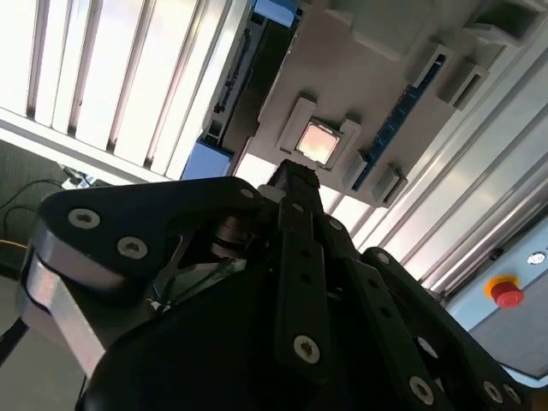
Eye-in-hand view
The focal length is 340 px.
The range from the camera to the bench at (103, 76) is 31.3 centimeters.
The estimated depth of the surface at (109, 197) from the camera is 8.2 centimeters.
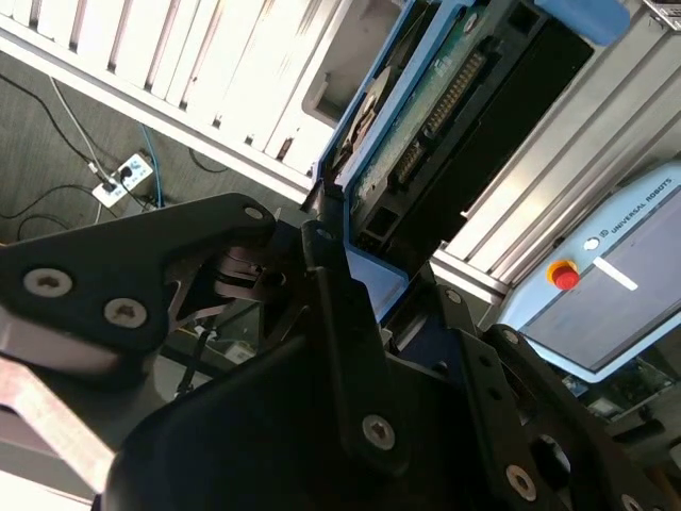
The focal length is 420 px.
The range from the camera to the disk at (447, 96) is 11.3 centimeters.
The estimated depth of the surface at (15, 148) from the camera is 137.0 centimeters.
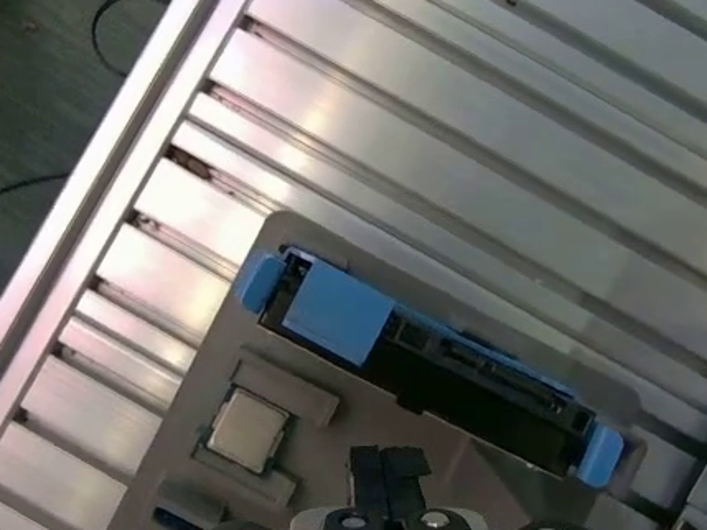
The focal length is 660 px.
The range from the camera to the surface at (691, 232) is 35.2 centimeters.
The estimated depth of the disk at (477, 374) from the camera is 19.4 centimeters.
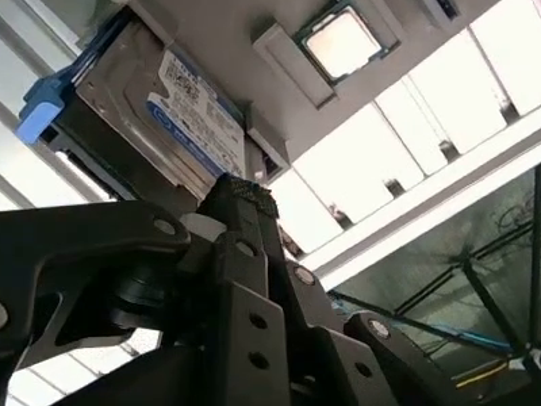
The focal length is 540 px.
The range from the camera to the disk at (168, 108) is 22.0 centimeters.
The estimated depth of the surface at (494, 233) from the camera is 140.1 centimeters.
